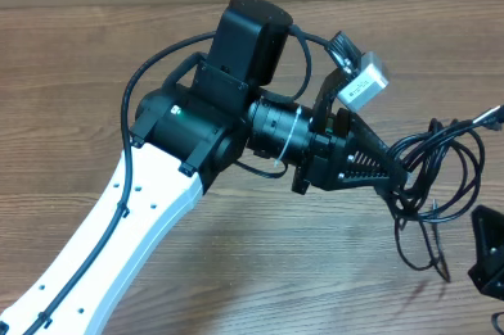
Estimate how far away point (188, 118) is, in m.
0.469
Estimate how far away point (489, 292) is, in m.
0.544
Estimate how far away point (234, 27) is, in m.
0.476
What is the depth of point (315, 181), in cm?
55.4
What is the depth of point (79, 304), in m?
0.419
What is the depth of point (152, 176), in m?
0.452
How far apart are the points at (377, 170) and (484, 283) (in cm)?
14.3
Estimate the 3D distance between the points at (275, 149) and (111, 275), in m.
0.197
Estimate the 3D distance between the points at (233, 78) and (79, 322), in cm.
23.2
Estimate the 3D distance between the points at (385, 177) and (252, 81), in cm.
15.7
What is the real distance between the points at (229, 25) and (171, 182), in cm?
13.9
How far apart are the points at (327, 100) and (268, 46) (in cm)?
9.5
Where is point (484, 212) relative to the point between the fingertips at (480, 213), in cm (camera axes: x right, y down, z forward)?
0.0, -0.2, -1.1
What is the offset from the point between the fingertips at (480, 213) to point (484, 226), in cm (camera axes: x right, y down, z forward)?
-0.1, 1.3, -1.3
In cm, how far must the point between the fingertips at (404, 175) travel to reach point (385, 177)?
2.0
